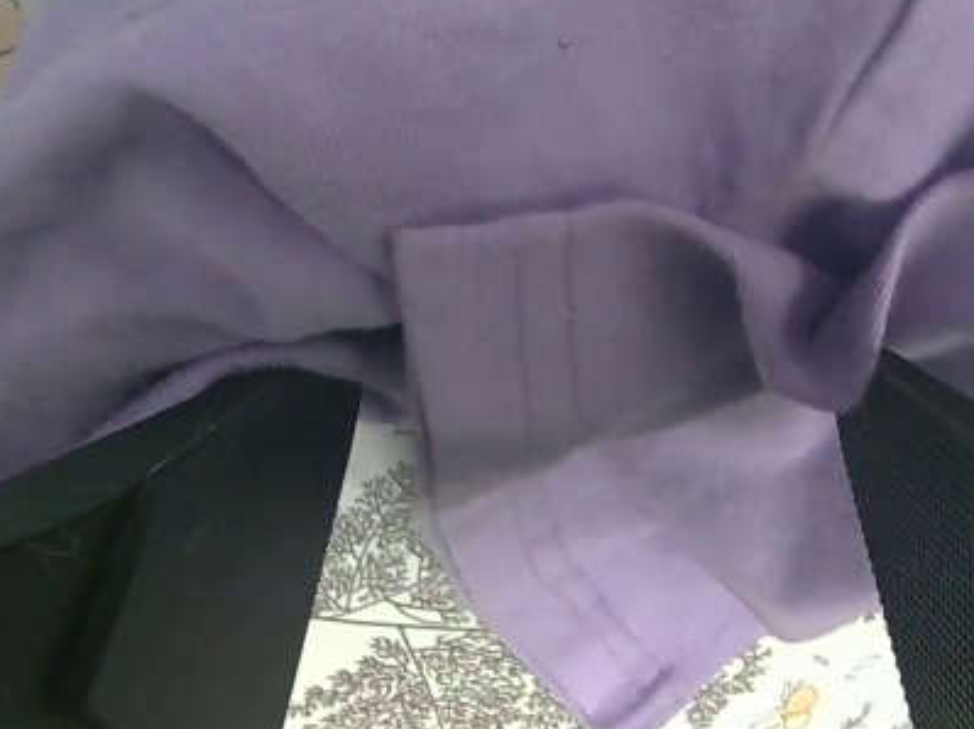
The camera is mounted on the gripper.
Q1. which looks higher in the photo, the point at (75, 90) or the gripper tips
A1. the point at (75, 90)

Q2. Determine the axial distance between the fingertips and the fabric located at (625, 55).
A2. roughly 8 mm

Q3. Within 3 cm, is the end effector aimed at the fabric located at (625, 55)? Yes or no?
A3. no

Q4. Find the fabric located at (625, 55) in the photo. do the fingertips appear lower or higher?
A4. lower

